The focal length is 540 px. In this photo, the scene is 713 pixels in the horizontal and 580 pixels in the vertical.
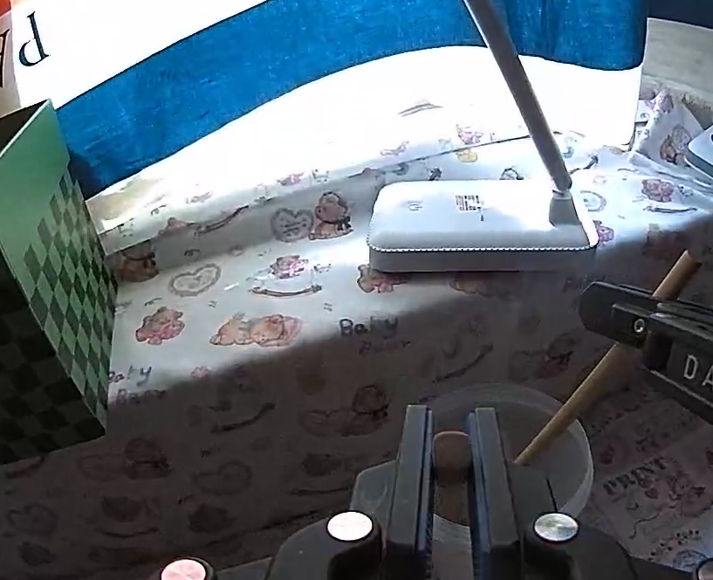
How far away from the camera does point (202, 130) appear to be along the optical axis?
0.31 m

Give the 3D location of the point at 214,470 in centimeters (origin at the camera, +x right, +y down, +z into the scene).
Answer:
(-8.6, 10.4, 29.5)

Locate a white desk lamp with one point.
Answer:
(482, 234)

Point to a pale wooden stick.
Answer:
(586, 392)

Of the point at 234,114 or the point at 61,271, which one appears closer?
the point at 61,271

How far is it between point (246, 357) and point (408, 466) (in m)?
0.18

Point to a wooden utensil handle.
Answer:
[451,453]

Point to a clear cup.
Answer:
(573,475)

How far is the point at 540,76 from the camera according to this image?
258 millimetres

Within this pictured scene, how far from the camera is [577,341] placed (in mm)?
333

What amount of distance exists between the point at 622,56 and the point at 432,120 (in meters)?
0.15

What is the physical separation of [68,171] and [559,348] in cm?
32.6

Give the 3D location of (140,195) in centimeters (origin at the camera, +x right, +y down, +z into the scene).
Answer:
(-14.0, -5.9, 32.2)

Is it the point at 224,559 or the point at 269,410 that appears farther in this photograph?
the point at 224,559

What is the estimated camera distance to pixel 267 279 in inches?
12.50

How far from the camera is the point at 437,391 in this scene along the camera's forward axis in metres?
0.32

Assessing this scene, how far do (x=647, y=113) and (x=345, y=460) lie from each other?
1.204 ft

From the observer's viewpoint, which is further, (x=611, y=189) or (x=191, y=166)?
(x=611, y=189)

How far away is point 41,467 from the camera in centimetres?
25.5

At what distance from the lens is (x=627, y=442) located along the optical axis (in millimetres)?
345

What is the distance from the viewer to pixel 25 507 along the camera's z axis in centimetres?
26.5
